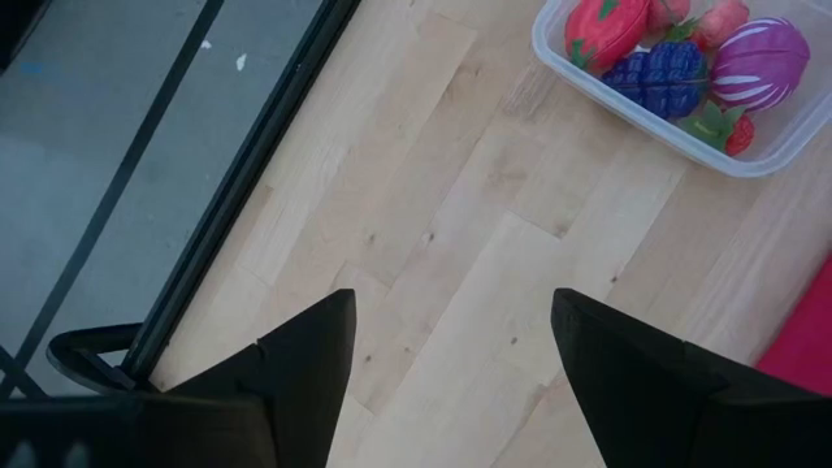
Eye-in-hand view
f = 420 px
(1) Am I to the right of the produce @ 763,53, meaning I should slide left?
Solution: No.
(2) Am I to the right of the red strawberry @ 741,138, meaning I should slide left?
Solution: No.
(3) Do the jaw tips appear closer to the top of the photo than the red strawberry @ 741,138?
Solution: No.
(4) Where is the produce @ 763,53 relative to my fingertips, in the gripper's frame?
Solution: 8 inches right; 3 inches up; 7 inches forward.
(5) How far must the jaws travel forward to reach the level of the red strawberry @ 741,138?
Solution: 7 inches.
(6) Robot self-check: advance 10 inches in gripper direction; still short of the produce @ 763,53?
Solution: No.
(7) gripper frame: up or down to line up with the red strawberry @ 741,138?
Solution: Up.
